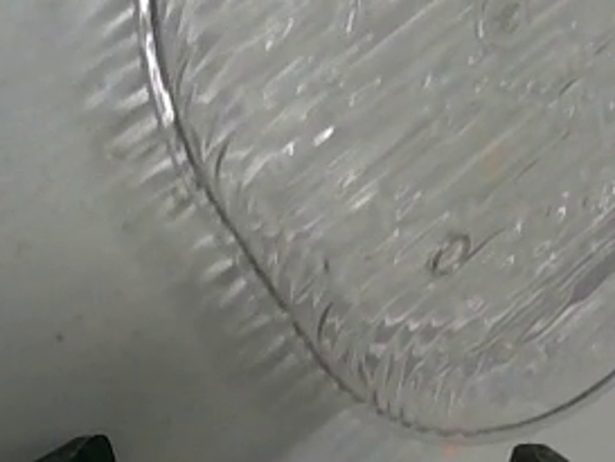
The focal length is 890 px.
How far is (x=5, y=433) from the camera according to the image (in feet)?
0.464

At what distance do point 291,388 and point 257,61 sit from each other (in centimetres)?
6.0

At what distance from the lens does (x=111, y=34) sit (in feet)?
0.447

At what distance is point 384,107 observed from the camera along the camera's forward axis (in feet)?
0.530

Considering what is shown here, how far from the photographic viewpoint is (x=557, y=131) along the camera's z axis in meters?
0.183

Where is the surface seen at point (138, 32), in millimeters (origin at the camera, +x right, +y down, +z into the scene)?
(-25, -29, 138)

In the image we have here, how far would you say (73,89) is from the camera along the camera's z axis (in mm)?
135

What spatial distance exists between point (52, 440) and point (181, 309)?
0.100 ft

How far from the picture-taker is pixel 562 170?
0.610 feet

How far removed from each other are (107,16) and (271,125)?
0.103 feet

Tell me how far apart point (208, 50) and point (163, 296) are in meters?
0.040

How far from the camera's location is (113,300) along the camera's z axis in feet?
0.478

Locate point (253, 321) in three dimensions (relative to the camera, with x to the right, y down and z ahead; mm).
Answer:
(-10, 16, 159)

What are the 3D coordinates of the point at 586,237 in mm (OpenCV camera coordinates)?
(62, 2, 195)

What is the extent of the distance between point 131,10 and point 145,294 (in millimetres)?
44

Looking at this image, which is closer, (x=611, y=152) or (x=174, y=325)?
(x=174, y=325)

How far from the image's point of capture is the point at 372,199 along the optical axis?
0.165 metres

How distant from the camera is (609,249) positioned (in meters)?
0.200

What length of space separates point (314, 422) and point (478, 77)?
2.86 inches

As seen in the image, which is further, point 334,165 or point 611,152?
point 611,152
